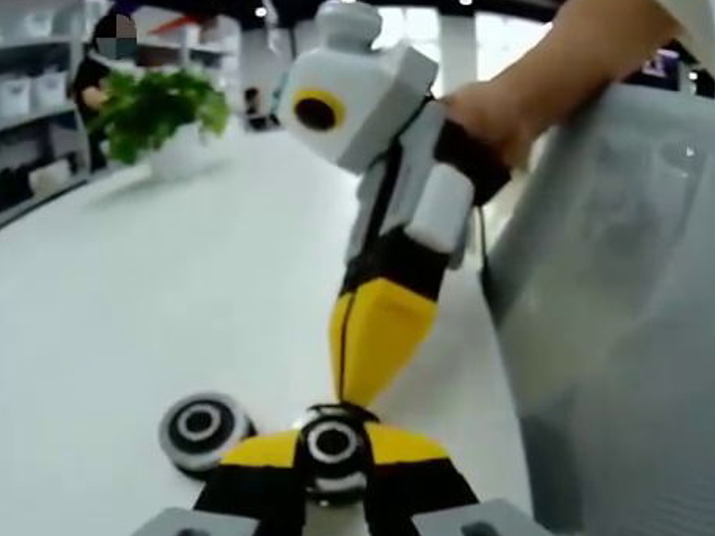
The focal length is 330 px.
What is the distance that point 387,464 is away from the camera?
0.080 m

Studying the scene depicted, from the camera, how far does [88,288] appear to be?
0.848 ft

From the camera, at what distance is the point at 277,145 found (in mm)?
1032

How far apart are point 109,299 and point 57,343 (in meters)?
0.069

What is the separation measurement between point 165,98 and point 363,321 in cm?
71.5

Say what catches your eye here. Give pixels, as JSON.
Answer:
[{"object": "black rubber ring", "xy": [333, 448]}]

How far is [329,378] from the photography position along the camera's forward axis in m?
0.175

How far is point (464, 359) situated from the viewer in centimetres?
18.5

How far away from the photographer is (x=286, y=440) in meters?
0.096

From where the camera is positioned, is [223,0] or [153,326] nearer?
[153,326]

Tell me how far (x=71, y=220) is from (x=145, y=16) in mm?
3518

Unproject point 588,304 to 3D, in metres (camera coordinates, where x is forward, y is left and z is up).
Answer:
(0.176, -0.149, -0.022)

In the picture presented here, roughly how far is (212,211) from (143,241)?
4.54 inches

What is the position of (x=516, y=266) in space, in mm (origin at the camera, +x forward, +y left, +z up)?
(248, -128, 2)

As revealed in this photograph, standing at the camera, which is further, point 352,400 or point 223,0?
point 223,0

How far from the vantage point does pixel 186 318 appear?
0.725 feet

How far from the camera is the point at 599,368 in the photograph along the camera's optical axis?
152 mm

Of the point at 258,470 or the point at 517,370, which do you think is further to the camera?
the point at 517,370
